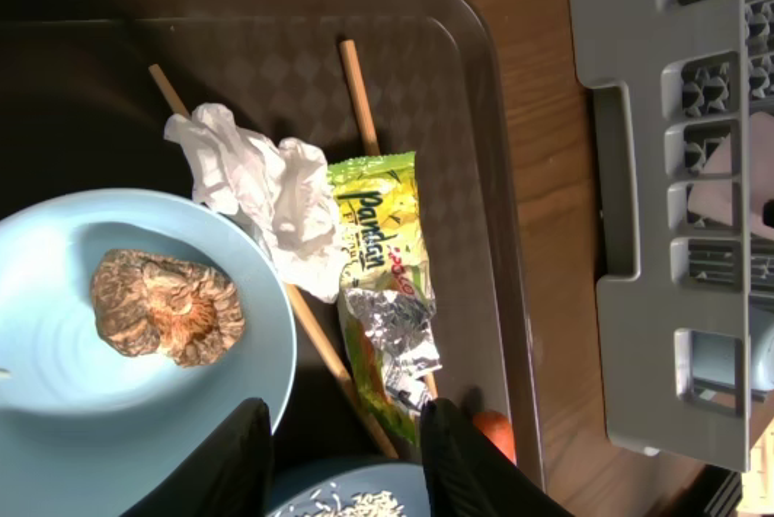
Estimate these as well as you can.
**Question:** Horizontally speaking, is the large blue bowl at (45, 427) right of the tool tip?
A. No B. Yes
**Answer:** A

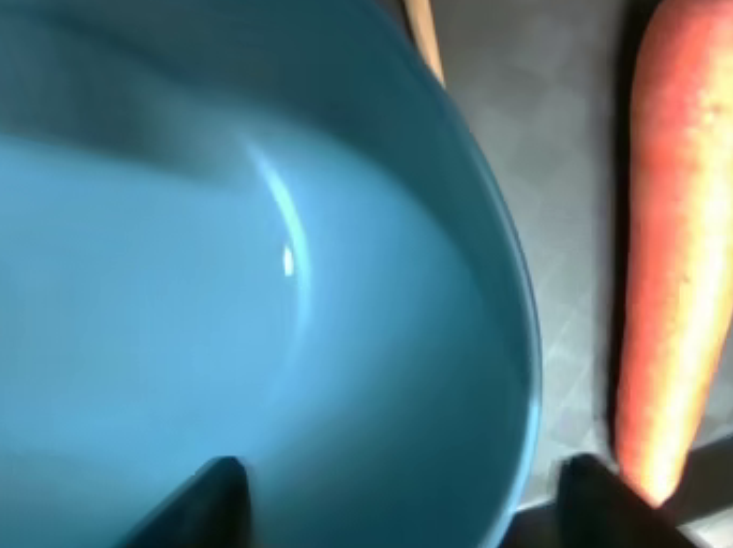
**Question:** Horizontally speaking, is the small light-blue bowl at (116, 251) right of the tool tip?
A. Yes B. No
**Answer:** B

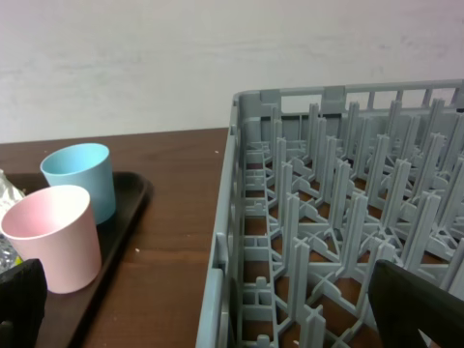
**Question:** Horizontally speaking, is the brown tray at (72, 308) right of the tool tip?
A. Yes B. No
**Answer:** B

